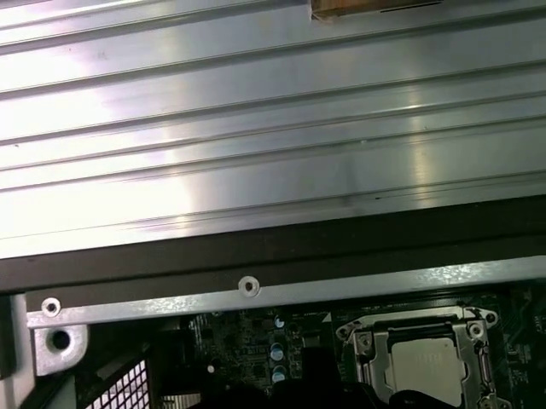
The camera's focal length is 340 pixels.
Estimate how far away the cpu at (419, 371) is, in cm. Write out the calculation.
True span ≈ 4.5 cm
Opposite edges: (392, 371), (465, 371)
Span in pixels = 465 - 392 = 73 px
Depth = focal length · true span / span in pixels = 340 · 4.5 / 73 = 21.0 cm
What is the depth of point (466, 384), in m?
0.207
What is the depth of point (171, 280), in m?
0.081
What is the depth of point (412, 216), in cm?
7.7
